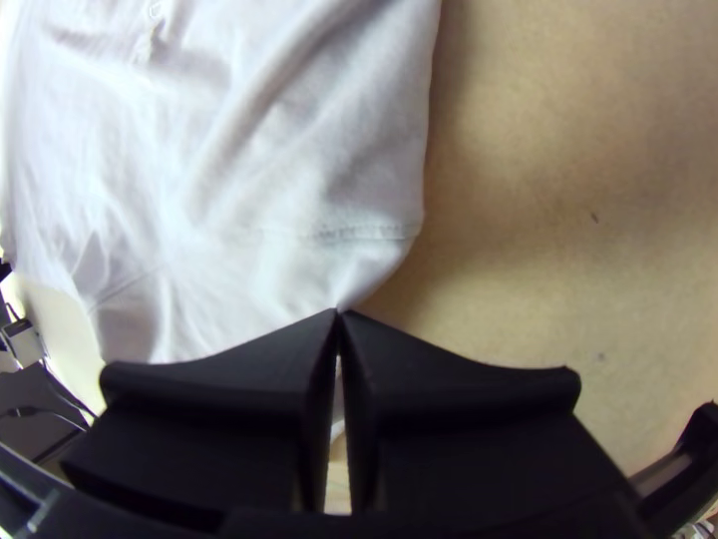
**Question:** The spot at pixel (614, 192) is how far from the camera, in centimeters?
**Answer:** 9.1 cm

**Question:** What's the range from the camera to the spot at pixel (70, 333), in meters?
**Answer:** 0.277 m

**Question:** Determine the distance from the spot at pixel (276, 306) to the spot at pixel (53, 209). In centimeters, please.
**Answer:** 23.5 cm

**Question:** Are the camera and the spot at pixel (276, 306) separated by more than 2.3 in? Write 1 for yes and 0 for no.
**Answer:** 1

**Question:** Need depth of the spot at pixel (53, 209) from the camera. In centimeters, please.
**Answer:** 19.6 cm

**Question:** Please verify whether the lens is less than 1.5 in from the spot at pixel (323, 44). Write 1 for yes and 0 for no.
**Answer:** 0

